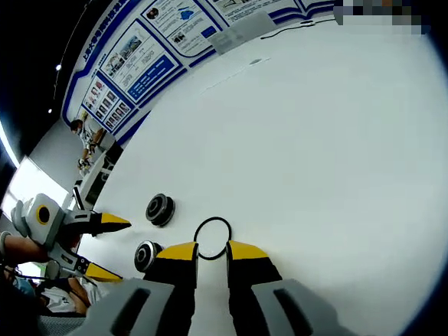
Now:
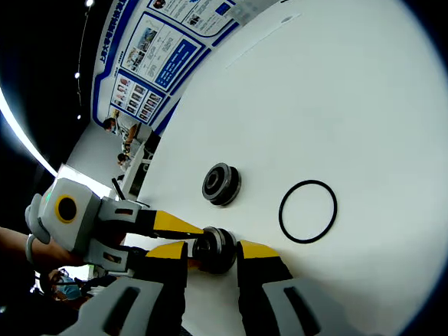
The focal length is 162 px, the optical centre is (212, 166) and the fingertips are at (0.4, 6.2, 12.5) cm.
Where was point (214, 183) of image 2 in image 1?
[154, 208]
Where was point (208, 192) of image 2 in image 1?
[149, 214]
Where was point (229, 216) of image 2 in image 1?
[162, 234]
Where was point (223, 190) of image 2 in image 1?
[159, 214]
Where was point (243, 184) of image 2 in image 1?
[176, 211]
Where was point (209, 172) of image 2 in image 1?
[152, 199]
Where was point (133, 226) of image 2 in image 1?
[87, 225]
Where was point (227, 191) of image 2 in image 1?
[162, 216]
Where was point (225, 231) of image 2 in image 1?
[158, 245]
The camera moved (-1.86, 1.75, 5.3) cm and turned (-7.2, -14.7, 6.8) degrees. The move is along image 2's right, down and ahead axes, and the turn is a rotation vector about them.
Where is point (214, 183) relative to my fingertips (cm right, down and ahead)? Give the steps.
Same point in image 1: (154, 208)
Lens distortion: too large to triangulate
Depth by eye: about 15.6 cm
Right of the camera = (x - centre x) * depth / focal length = (214 - 212) * 15.6 / 162 = 0.2 cm
Down from the camera = (y - centre y) * depth / focal length = (183 - 166) * 15.6 / 162 = 1.6 cm
From the fingertips = (right, down, depth) - fingertips = (0.2, 1.6, 15.6) - (0.4, 6.2, 12.5) = (-0.2, -4.6, 3.1) cm
Is that point where the fingertips would close? no
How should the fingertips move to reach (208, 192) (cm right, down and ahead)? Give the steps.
Same point in image 1: (149, 214)
Lens distortion: small
With the camera's turn undone = (149, 214) rotated by (7.2, 14.7, -6.8) degrees = (199, 195)
Disparity in x = 199 - 208 = -9 px, too small to triangulate
Depth by eye: about 16.4 cm
Right of the camera = (x - centre x) * depth / focal length = (208 - 212) * 16.4 / 162 = -0.4 cm
Down from the camera = (y - centre y) * depth / focal length = (192 - 166) * 16.4 / 162 = 2.6 cm
From the fingertips = (right, down, depth) - fingertips = (-0.4, 2.6, 16.4) - (0.4, 6.2, 12.5) = (-0.8, -3.6, 3.9) cm
Is that point where the fingertips would close? no
